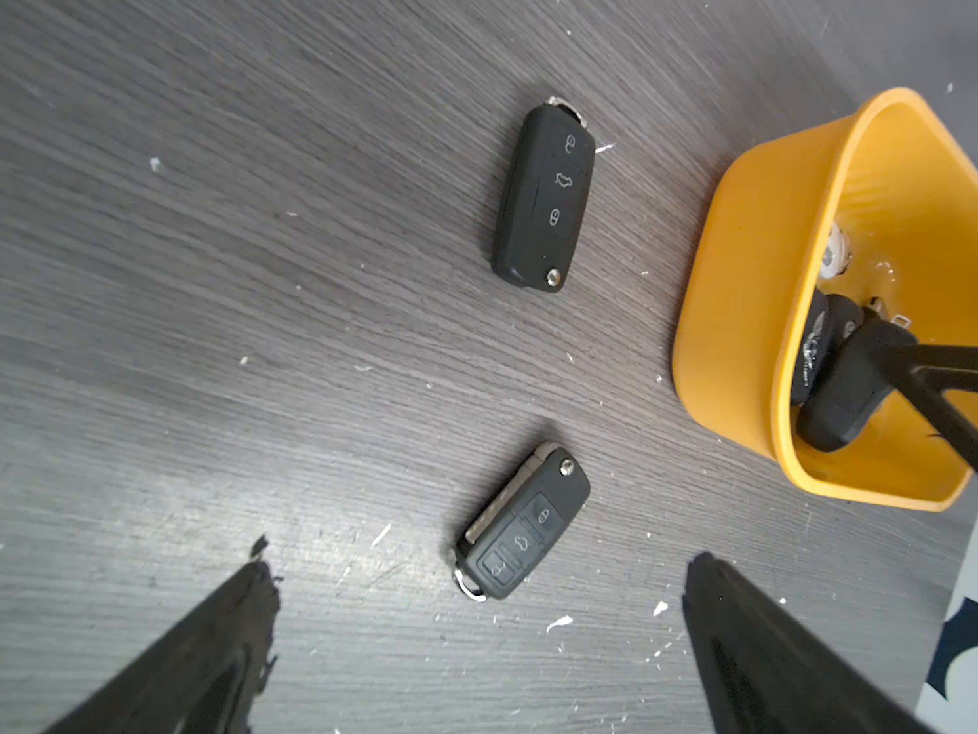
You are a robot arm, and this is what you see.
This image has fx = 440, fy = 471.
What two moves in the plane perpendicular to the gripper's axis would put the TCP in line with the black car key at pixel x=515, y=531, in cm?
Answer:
1.6cm to the right, then 5.8cm down.
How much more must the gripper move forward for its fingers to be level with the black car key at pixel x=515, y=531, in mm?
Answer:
65mm.
